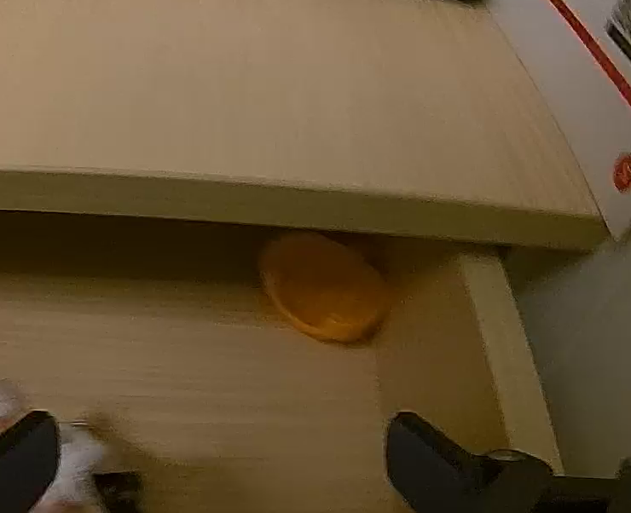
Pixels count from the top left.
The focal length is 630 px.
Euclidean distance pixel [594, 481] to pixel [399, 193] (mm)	130
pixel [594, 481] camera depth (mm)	85
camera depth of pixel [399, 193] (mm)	202
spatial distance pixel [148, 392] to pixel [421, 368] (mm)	116
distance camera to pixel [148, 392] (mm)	262
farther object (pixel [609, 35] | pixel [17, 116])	pixel [609, 35]
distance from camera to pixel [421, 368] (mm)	251
